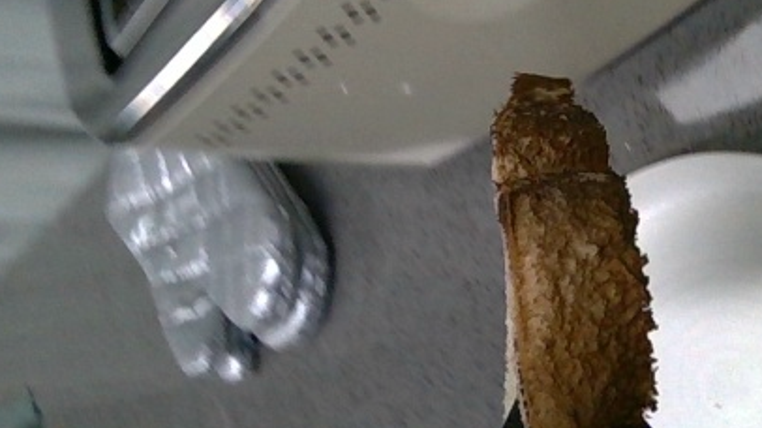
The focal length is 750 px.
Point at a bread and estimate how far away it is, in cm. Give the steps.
Location: (579, 303)
Endpoints: (508, 372), (652, 363)
Span in pixels = √((652 − 508)² + (372 − 363)²) = 144 px
Physical span ≈ 1.7 cm
Depth = focal length × physical span / span in pixels = 750 × 1.7 / 144 = 8.9 cm
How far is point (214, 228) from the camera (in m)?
0.494
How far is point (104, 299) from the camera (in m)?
0.718
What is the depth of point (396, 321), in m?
0.435
